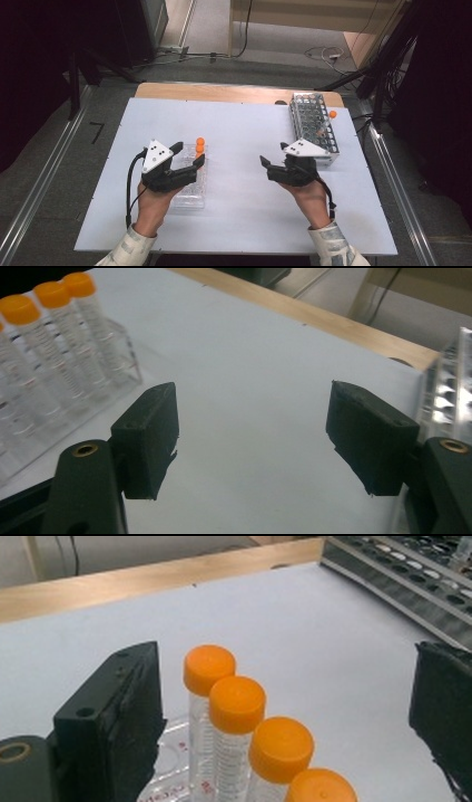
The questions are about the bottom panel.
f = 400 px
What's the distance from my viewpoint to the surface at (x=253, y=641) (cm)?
37.7 centimetres
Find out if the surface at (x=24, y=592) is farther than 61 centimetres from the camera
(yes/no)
no
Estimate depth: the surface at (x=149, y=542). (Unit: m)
2.102 metres
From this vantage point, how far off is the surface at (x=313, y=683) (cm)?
34.1 centimetres
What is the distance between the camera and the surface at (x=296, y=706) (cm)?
31.7 centimetres
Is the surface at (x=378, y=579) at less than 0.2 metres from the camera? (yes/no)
no
